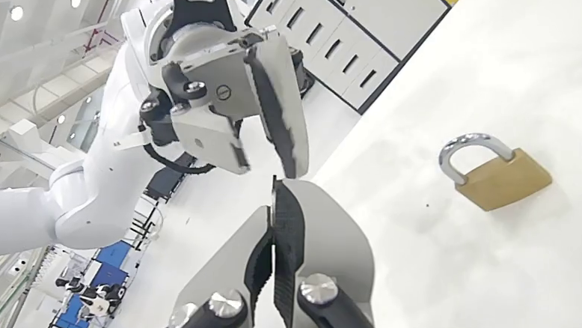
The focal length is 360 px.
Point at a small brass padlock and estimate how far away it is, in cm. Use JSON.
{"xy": [494, 170], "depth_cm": 20.7}
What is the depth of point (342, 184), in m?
0.44
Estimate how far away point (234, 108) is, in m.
0.20
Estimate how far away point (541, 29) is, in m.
0.26
